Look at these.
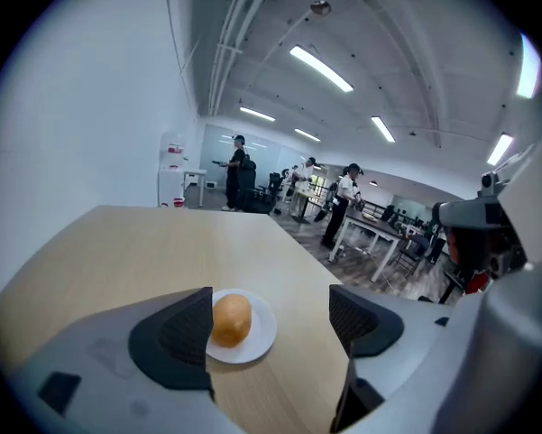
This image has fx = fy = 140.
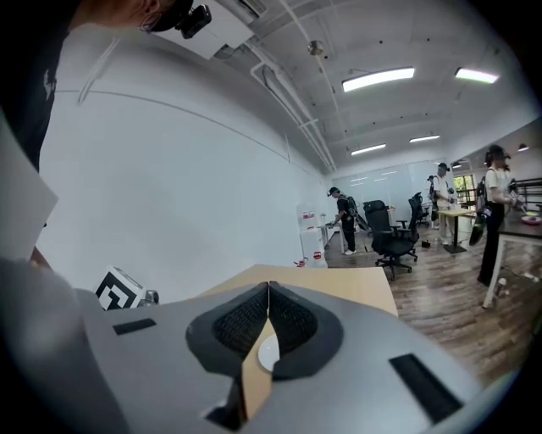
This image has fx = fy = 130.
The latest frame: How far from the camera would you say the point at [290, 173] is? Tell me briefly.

It's about 202.2 centimeters away.

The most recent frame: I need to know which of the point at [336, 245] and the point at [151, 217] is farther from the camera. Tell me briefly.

That would be the point at [336, 245].

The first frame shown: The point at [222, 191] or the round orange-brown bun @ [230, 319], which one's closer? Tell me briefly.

The nearer one is the round orange-brown bun @ [230, 319].

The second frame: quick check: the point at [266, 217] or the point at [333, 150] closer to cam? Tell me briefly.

The point at [266, 217] is in front.

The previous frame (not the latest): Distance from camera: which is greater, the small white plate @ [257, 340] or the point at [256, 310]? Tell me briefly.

The point at [256, 310] lies farther out.

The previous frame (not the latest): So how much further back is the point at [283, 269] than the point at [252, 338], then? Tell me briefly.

Around 21.9 centimeters deeper.

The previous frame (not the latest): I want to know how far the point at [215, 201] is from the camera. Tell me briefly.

That's 332.6 centimeters.

